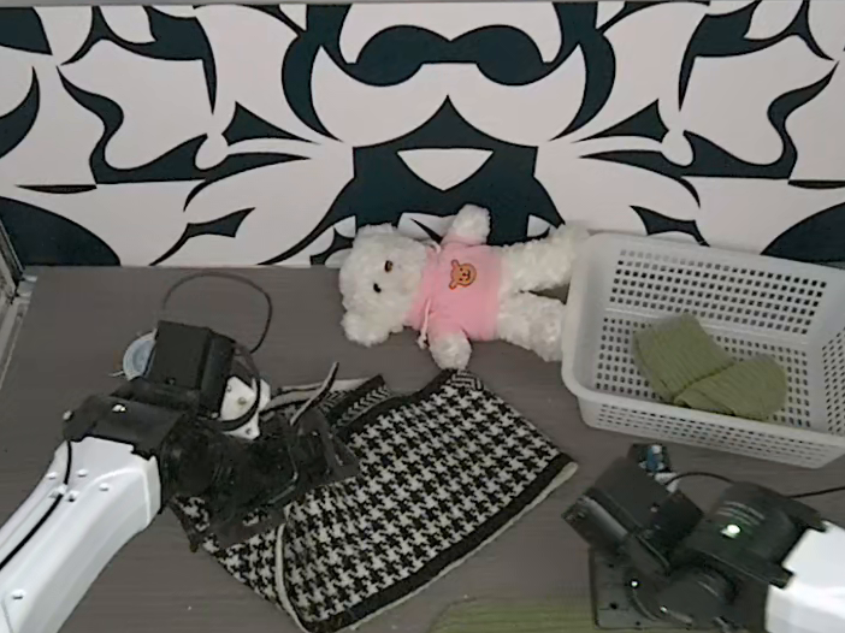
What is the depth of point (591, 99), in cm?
107.1
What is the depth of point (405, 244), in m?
1.118
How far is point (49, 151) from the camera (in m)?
1.120
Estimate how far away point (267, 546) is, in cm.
91.8
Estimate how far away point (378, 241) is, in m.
1.130
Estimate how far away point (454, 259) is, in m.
1.112
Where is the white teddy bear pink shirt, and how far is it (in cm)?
(459, 289), 109.4 cm
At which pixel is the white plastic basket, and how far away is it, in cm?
(621, 290), 115.8 cm
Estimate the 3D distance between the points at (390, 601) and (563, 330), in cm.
36.2
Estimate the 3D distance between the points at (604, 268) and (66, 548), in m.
0.792
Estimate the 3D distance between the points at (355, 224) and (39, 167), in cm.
40.1
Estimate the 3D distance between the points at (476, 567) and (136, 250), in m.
0.638
